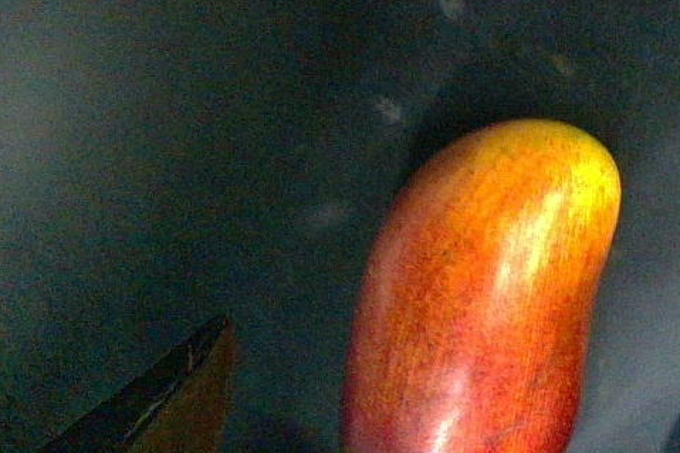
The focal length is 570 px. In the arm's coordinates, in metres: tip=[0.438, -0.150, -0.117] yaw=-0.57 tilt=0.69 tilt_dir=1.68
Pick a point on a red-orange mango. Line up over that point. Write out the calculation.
Red-orange mango: pixel (476, 327)
Spot straight below the gripper: (508, 316)
Gap right in the picture ≈ -0.006 m
Gap up in the picture ≈ -0.003 m
Picture right, in the arm's axes = (cos(yaw), sin(yaw)) = (cos(-0.57), sin(-0.57)) = (0.842, -0.540)
Picture up, in the arm's axes = (-sin(yaw), cos(yaw)) = (0.540, 0.842)
Move = gap right × picture right + gap up × picture up = -0.006 × (0.842, -0.540) + (-0.003) × (0.540, 0.842) = (-0.007, 0.001) m
Goal = tip + move = (0.438, -0.150) + (-0.007, 0.001) = (0.431, -0.149) m
Length of the move = √((-0.007)² + 0.001²) = 0.007 m
Lined up before moving (within 0.02 m)? 0.007 < 0.02, so yes
